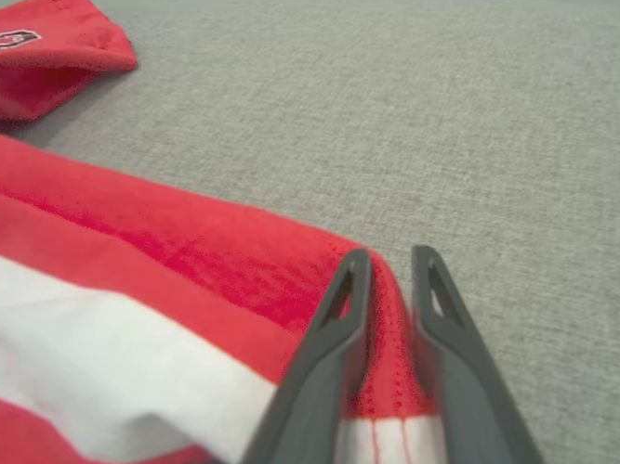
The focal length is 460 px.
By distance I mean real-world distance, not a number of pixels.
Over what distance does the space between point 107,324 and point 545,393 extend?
0.351 ft

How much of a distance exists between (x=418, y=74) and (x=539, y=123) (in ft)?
0.187

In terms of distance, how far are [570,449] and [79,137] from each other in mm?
209

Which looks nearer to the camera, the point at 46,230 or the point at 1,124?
the point at 46,230

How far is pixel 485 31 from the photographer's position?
205 millimetres

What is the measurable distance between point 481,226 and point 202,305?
0.082 m

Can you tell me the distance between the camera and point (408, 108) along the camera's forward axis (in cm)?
17.8

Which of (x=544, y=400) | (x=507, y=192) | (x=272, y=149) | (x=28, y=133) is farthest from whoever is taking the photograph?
(x=28, y=133)

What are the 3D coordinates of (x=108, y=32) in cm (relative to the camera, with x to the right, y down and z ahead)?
(-10.2, -10.3, 24.7)

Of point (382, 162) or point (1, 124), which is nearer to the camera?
point (382, 162)

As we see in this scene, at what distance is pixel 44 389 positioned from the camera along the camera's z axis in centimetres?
11.8

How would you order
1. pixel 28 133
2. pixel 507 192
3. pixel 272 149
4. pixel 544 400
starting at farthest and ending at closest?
pixel 28 133 → pixel 272 149 → pixel 507 192 → pixel 544 400

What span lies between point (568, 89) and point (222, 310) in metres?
0.152

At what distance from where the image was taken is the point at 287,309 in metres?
0.121

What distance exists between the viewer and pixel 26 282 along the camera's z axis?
13.7 centimetres

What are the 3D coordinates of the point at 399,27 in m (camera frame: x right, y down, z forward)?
(0.044, -0.101, 0.220)

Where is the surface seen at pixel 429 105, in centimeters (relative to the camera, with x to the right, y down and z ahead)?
(4.7, -5.0, 17.6)

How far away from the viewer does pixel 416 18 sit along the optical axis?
22.4 centimetres

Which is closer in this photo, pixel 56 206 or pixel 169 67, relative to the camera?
pixel 56 206

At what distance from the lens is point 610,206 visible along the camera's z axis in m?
0.129

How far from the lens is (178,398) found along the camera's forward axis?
0.102 metres

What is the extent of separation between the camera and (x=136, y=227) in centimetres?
14.5

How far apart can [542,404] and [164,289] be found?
0.325ft
